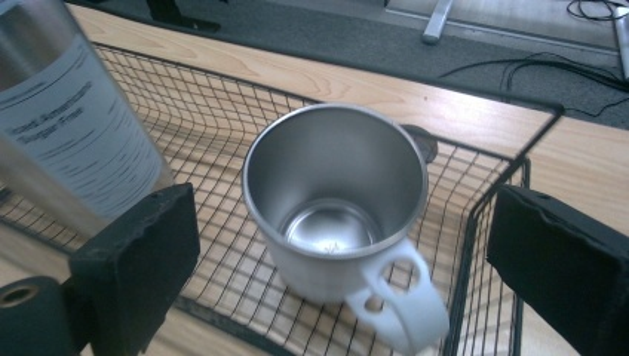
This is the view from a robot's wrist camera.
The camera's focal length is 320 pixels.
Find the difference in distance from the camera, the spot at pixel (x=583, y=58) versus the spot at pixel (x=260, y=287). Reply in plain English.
I'd say 107.8 centimeters.

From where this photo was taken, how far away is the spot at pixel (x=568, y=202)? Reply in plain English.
Roughly 25.1 centimeters.

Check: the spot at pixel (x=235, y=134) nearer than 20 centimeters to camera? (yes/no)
no

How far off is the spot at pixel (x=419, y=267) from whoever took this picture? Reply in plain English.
The depth is 13.6 centimeters.

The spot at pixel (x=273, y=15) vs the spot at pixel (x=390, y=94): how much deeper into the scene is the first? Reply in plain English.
It's 120.5 centimeters farther away.

